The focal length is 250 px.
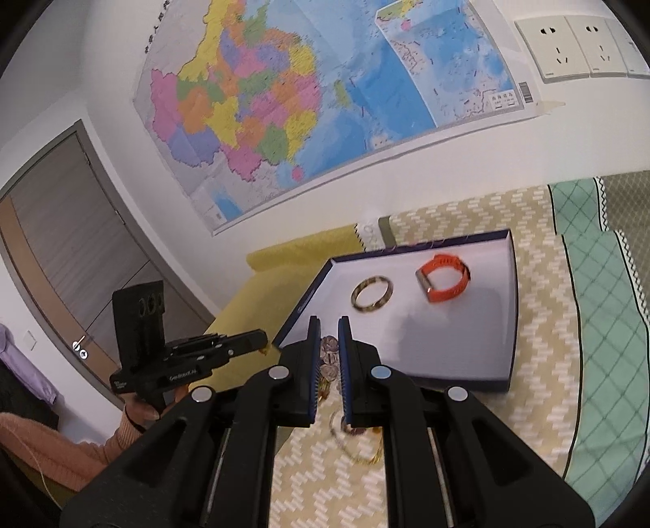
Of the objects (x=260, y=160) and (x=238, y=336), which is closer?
(x=238, y=336)

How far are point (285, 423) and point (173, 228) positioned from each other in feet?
4.090

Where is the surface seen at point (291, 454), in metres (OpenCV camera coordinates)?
(-0.039, 0.207, 0.206)

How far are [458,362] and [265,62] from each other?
0.510 meters

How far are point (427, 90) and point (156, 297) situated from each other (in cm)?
41.7

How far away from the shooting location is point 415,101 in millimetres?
278

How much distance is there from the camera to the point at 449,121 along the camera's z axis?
0.272 metres

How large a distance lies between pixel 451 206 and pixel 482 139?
0.377 feet

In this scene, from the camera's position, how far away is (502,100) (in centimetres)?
21.0

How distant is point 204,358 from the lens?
18.4cm

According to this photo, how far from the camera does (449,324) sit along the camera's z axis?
0.236 meters

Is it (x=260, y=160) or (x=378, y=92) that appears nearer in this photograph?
(x=378, y=92)

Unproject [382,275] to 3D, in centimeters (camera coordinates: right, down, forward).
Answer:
(8.1, 2.1, 36.4)

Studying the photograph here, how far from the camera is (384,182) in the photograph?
1.296 ft

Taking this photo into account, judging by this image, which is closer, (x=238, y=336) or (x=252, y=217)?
(x=238, y=336)

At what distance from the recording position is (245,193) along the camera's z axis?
0.594m

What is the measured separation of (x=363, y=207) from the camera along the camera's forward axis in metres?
0.451

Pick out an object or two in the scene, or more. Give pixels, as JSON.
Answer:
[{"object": "clear bead strand", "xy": [328, 358]}]
